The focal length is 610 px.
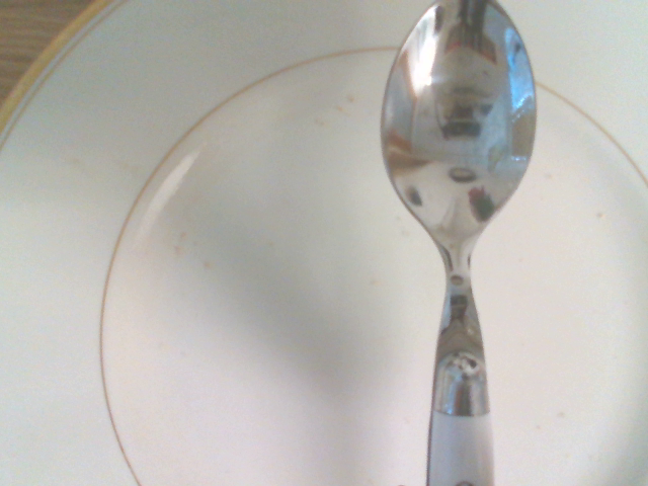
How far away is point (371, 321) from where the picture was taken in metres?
0.192

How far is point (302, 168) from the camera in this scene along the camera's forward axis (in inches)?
7.61

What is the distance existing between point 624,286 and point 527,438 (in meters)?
0.056

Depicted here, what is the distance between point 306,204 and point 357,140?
2.6 centimetres

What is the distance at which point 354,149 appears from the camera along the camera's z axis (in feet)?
0.636

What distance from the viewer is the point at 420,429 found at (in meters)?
0.192

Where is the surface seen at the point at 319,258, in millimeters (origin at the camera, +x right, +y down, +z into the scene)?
(-2, 7, 193)

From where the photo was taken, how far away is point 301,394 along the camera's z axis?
0.627 feet

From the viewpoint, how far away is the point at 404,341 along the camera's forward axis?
0.192m

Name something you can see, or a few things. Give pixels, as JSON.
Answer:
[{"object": "spoon", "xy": [458, 133]}]

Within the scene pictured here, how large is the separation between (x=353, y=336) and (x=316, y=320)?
13 mm

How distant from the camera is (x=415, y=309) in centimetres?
19.3

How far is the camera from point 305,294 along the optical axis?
0.192 m

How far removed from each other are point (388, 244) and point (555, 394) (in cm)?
6.9

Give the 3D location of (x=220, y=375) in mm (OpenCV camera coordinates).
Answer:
(-33, 43, 191)
